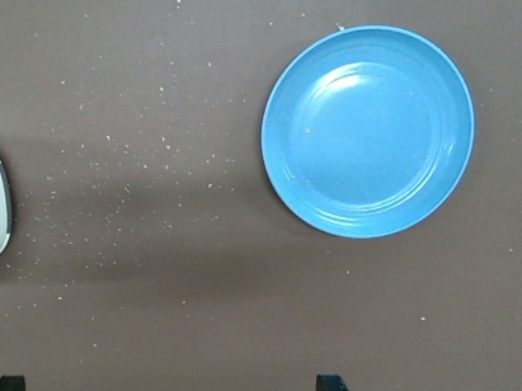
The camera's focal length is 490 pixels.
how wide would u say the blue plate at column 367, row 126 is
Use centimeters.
Approximately 19.8 cm
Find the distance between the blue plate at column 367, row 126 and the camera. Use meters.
Approximately 0.476 m
